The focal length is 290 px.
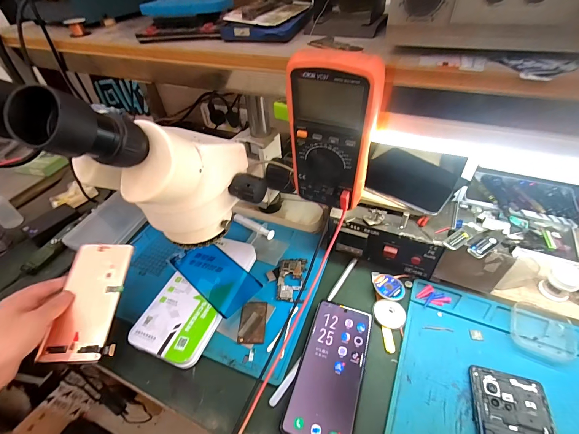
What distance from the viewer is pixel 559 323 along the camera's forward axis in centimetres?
37.1

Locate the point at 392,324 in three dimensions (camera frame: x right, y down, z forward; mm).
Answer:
(140, 146, 394)

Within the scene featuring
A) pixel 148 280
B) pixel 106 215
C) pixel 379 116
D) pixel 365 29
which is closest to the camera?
pixel 379 116

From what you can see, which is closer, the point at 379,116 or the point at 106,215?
the point at 379,116

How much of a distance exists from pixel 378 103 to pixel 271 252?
11.84 inches

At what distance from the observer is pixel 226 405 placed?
0.339m

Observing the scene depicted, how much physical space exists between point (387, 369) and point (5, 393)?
3.572 feet

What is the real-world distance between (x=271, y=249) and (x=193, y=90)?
1.952 ft

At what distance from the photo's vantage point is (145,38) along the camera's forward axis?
38.3 cm

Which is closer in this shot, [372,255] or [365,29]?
[365,29]

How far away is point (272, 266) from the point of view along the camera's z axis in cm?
47.2

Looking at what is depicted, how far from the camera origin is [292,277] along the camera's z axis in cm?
45.4

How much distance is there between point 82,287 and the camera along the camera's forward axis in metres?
0.394

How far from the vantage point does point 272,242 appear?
1.684ft

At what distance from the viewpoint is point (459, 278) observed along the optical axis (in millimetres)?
426

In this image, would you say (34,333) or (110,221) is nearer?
(34,333)

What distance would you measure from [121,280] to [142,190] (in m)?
0.224

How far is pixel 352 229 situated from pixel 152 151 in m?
0.290

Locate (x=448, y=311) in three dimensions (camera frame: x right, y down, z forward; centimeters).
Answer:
(21.9, 13.0, 40.0)

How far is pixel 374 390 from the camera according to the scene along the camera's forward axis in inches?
13.57

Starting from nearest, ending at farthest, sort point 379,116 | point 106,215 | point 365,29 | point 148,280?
1. point 379,116
2. point 365,29
3. point 148,280
4. point 106,215

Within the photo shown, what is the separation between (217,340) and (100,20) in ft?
1.749

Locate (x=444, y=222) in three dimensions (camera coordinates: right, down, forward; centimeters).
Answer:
(21.9, 0.7, 41.1)
